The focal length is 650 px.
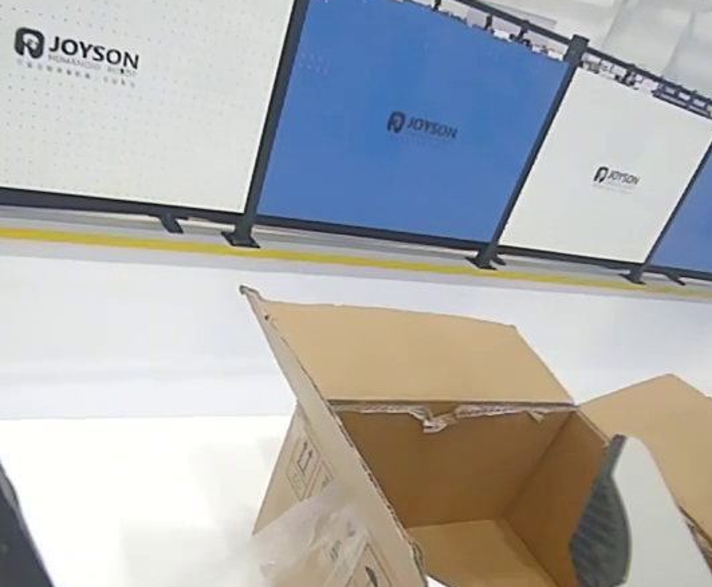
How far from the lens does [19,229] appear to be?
2.282m

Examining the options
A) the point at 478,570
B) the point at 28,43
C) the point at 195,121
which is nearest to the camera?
the point at 478,570

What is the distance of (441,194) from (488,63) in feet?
1.921

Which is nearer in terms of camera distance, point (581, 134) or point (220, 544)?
point (220, 544)

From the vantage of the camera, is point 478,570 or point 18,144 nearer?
point 478,570

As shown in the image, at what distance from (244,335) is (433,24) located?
150.5 cm

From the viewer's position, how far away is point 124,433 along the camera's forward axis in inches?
24.12

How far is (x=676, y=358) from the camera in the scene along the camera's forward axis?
3281mm

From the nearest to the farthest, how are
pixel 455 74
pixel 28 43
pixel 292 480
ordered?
pixel 292 480, pixel 28 43, pixel 455 74

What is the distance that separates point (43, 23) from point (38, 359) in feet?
3.709

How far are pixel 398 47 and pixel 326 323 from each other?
2395 millimetres

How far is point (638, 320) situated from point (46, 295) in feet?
9.803

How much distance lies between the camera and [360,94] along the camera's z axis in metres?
2.766

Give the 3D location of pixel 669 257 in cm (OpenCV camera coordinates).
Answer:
(196.8, -20.8, 430.4)

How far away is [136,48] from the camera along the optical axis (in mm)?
2270

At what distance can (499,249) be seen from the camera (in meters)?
3.612

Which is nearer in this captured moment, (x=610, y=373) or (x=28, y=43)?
(x=28, y=43)

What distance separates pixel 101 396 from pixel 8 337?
35.1cm

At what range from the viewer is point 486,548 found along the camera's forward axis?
2.065ft

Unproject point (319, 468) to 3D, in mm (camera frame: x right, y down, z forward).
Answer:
(-24, 121, 436)

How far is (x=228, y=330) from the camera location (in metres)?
2.124

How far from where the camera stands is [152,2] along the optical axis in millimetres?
2222

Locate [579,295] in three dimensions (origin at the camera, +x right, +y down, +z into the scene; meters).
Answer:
(1.213, 0.023, 3.659)
